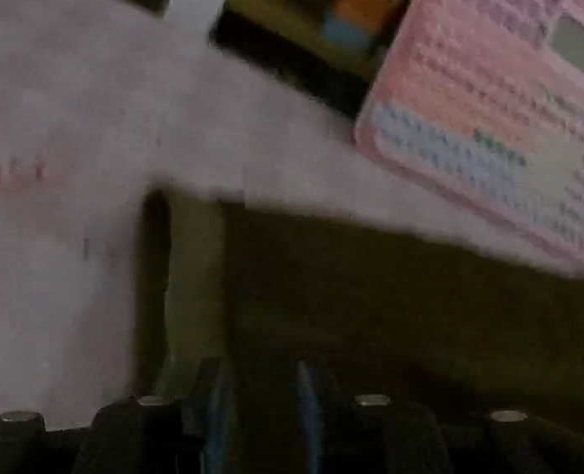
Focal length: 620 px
1. The pink slotted basket at (529, 116): less than 90 cm from camera?
(A) No
(B) Yes
B
2. Give me the depth of the point at (67, 110).
(A) 32.0 cm
(B) 68.8 cm
A
3. Compute the depth of the point at (362, 208) in camera coordinates.
(A) 22.4 cm
(B) 72.1 cm
(C) 40.2 cm
C
4. Not the pixel distance, the real one: how far is the pink slotted basket at (529, 116) from the point at (381, 84)?
(A) 8.1 cm
(B) 4.8 cm
(C) 13.5 cm
C
